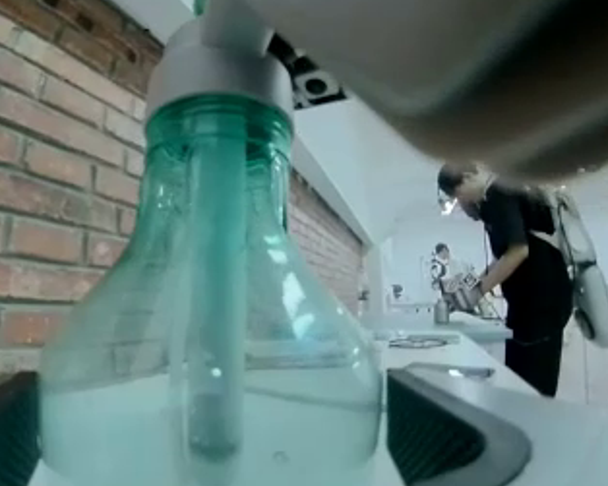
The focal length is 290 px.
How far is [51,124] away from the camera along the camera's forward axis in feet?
0.975

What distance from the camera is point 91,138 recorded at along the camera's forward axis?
36.6cm

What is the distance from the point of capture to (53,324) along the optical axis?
288mm

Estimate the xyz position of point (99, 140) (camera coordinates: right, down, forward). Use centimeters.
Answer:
(-32.4, -17.1, 38.1)

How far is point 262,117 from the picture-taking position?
99 millimetres

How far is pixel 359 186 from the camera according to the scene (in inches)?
82.42

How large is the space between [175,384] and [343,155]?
168.8cm

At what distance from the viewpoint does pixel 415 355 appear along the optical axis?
2.226ft

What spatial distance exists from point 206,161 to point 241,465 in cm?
9.4

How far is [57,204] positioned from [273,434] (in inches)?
16.35

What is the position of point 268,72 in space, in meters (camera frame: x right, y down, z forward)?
(-0.011, -0.067, 0.105)

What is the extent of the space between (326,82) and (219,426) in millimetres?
234

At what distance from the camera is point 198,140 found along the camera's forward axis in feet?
0.297

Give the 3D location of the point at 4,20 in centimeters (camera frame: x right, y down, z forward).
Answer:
(-39.6, -32.5, 20.6)

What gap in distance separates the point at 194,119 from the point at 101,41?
53.5cm

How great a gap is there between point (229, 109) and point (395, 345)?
2.671 feet

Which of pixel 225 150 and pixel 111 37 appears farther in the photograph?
pixel 111 37

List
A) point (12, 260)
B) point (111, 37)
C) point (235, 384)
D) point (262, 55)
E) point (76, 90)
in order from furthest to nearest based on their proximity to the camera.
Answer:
point (111, 37), point (76, 90), point (12, 260), point (262, 55), point (235, 384)

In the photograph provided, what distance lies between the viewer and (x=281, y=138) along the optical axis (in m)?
0.106

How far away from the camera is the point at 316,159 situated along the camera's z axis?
3.678 feet

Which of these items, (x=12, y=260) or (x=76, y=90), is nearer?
(x=12, y=260)

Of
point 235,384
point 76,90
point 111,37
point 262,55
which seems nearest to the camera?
point 235,384

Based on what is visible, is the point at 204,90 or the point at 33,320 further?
the point at 33,320
